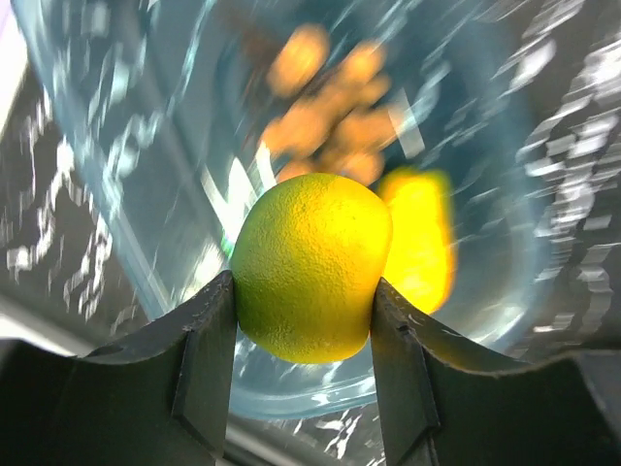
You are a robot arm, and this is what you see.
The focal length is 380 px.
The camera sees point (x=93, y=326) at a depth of 13.1 inches.
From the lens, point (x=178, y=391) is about 3.0 inches away.
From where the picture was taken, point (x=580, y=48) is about 10.7 inches away.
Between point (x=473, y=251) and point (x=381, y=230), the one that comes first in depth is point (x=381, y=230).
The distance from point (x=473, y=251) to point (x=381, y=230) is 7.9 inches.
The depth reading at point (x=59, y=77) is 11.6 inches.
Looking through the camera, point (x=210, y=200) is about 12.0 inches away.
